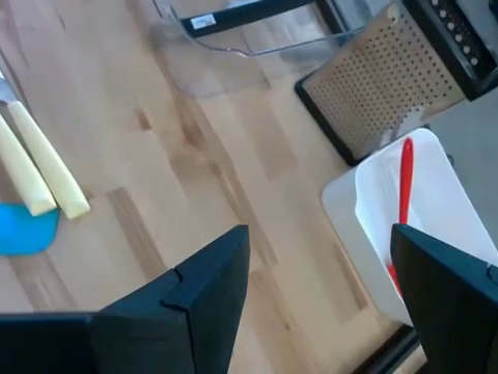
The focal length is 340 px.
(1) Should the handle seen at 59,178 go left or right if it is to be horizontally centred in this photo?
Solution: Right.
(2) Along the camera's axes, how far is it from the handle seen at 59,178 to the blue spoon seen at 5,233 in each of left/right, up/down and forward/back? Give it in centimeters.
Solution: 2.7 centimetres left, 4.3 centimetres down, 2.1 centimetres back.
